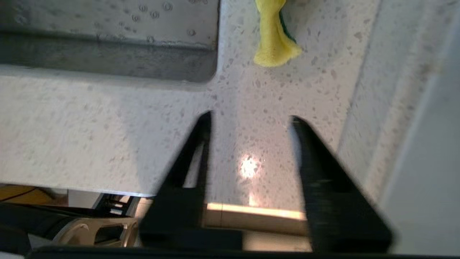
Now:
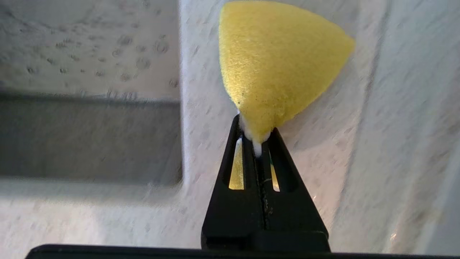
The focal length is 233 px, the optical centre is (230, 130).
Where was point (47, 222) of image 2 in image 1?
[98, 102]
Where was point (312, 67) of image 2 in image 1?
out of view
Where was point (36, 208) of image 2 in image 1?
[90, 88]
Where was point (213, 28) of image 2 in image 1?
out of view
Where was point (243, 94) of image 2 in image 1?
out of view
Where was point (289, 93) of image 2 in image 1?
out of view
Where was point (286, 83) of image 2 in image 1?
out of view
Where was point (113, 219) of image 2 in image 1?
[154, 103]
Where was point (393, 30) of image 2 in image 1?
out of view
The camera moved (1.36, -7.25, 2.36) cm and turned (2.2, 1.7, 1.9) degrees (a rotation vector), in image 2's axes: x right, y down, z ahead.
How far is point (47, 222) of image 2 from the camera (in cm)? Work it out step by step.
In image 1: (98, 102)
Lens distortion: small
Corrected for the turn = (98, 102) rotated by (-2.2, -1.7, -1.9) degrees = (88, 115)
Shift in y = 115 - 222 = -107 px
Pixels from centre = 115 - 130 = -15 px
Depth = (focal length · move down - pixels from centre · move ahead) / shift = (233 · (-7.25) - (-15) · 2.36) / (-107) = (-1689.25 - (-35.4)) / (-107) = -1653.85 / (-107) = 15.5 cm
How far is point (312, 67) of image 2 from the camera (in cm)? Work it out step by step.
In image 1: out of view, so can't triangulate
Depth by eye ≈ 11.0 cm
